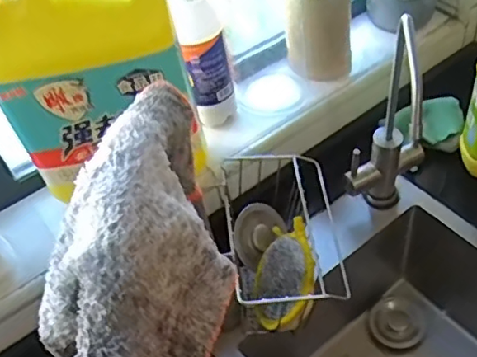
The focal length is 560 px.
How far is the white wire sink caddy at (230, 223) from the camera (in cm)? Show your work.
Edges: (267, 153), (295, 301)
Real size ≈ 16.9 cm
Size in pixels = √((295 − 267)² + (301 − 153)²) = 151 px
Distance from the camera = focal length × real size / size in pixels = 560 × 16.9 / 151 = 62.7 cm
